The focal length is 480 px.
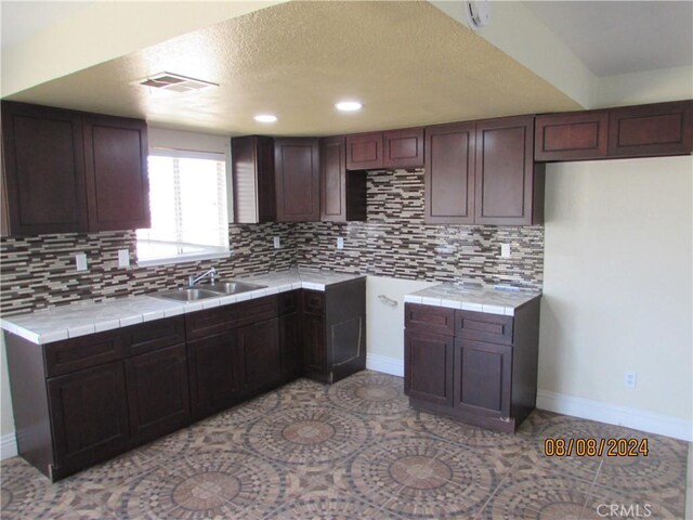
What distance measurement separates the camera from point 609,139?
117 inches

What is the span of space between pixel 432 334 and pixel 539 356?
0.87m

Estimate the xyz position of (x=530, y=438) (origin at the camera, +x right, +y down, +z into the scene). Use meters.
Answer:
(1.22, 1.18, 3.15)

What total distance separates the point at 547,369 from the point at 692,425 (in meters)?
0.91

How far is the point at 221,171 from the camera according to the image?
4.28 m

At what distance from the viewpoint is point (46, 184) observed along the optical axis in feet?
9.16

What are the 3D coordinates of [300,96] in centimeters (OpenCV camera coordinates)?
(-26, -91, 265)

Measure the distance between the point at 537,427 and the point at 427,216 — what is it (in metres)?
1.71

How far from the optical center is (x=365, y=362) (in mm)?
4559

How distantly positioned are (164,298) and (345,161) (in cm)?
188

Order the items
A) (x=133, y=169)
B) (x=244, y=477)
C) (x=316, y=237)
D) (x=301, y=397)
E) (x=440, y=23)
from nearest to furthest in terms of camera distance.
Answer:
(x=440, y=23) → (x=244, y=477) → (x=133, y=169) → (x=301, y=397) → (x=316, y=237)

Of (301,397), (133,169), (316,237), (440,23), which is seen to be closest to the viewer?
(440,23)

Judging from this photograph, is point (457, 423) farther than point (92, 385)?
Yes

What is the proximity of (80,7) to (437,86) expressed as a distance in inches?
65.0

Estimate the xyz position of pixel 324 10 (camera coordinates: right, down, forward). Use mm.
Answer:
(-67, -752, 1436)

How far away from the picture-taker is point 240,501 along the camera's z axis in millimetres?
2531

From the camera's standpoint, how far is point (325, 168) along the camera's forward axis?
14.1ft

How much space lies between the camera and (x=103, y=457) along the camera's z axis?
2865mm

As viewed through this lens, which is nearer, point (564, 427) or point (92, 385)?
point (92, 385)

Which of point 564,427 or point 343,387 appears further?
point 343,387

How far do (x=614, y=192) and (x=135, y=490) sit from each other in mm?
3477

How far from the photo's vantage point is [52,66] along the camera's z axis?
7.20 feet

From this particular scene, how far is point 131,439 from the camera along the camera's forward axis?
2.99m
